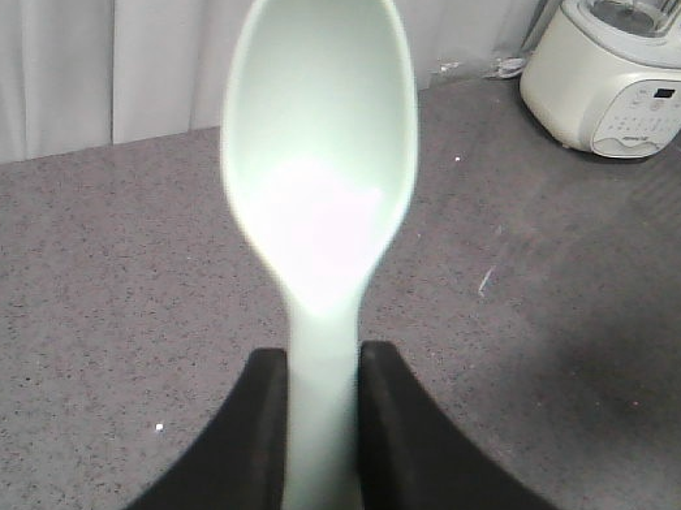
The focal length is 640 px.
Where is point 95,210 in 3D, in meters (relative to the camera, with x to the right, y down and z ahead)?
(-0.260, -0.048, 0.678)

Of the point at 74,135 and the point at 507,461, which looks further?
the point at 74,135

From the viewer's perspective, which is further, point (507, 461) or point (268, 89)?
point (507, 461)

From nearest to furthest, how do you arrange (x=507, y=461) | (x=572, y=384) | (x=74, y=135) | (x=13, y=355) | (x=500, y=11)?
(x=13, y=355) < (x=507, y=461) < (x=572, y=384) < (x=74, y=135) < (x=500, y=11)

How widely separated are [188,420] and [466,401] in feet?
0.841

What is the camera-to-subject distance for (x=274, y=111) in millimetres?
142

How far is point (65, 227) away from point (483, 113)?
0.646 meters

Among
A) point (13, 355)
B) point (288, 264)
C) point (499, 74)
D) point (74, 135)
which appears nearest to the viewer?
point (288, 264)

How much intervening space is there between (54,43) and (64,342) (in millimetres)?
297

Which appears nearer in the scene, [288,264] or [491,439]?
[288,264]

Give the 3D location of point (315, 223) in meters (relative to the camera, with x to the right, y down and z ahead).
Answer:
(-0.005, -0.007, 0.140)

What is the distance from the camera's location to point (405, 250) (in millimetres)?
741

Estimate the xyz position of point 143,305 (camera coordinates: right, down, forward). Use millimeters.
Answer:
(-187, 48, 609)

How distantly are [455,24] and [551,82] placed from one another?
0.567ft

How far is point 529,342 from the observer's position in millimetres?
688

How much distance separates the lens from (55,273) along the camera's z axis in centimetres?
60.9

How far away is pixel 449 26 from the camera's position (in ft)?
3.258

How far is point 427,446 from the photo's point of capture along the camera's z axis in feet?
0.276

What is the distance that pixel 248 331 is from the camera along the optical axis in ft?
2.021

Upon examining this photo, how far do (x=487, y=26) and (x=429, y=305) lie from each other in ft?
1.830

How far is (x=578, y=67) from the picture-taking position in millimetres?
906

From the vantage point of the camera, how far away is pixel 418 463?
0.262 ft

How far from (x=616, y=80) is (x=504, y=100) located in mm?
203
